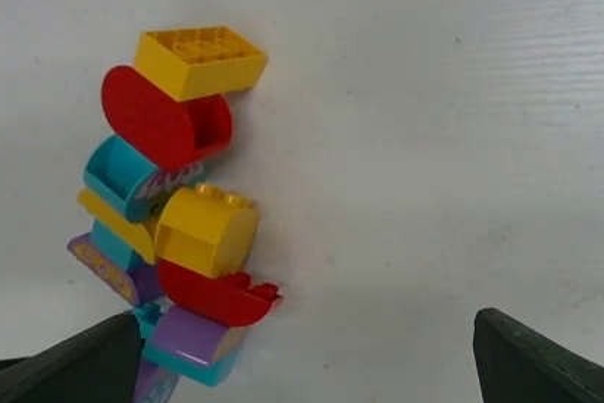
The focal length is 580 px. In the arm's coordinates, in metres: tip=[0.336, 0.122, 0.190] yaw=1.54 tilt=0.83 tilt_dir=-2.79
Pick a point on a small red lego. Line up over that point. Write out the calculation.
Small red lego: pixel (229, 302)
Going straight down, the gripper lands at: (439, 249)
Gap right in the picture ≈ -0.095 m
Gap up in the picture ≈ -0.024 m
Picture right, in the arm's axes = (cos(yaw), sin(yaw)) = (cos(1.54), sin(1.54)) = (0.031, 1.000)
Picture up, in the arm's axes = (-sin(yaw), cos(yaw)) = (-1.000, 0.031)
Move = gap right × picture right + gap up × picture up = -0.095 × (0.031, 1.000) + (-0.024) × (-1.000, 0.031) = (0.021, -0.096) m
New position = tip + move = (0.336, 0.122) + (0.021, -0.096) = (0.357, 0.026) m
Length of the move = √(0.021² + (-0.096)²) = 0.098 m
Already lined up (within 0.02 m)? 0.098 ≥ 0.02, so no
